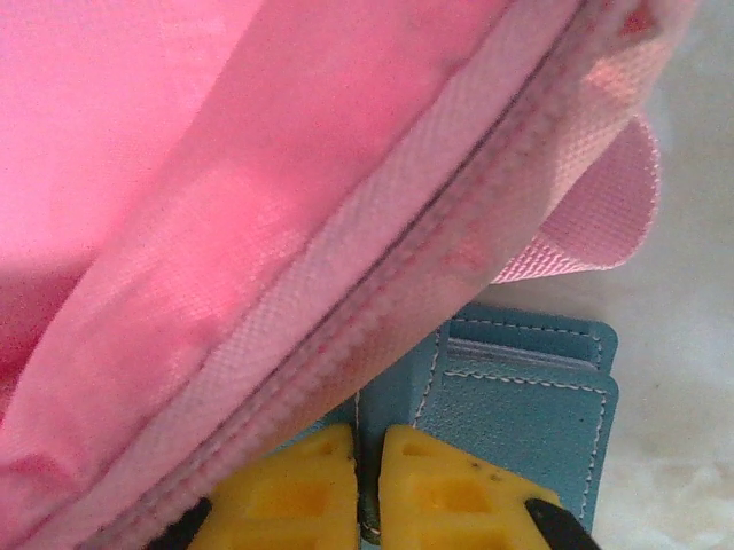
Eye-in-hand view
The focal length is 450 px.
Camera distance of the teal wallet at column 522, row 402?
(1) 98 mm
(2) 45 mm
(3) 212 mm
1
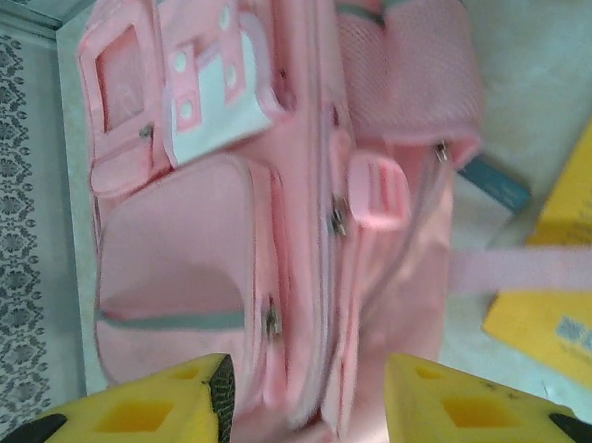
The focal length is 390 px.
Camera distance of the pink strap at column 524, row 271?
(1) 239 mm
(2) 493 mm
1
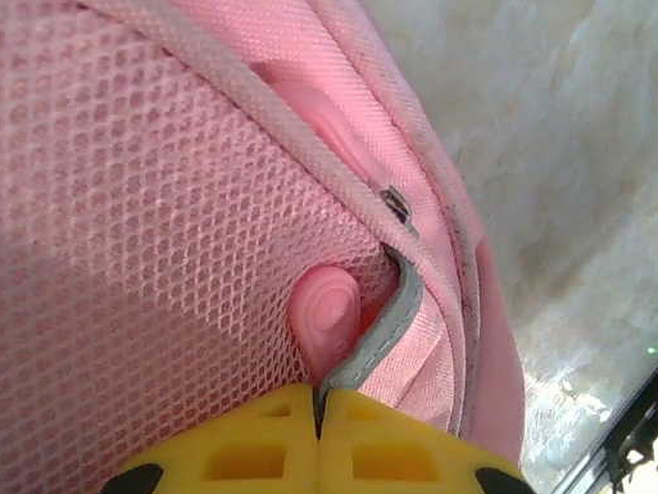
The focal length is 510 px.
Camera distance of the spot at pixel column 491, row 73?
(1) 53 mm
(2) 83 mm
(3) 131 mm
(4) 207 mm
4
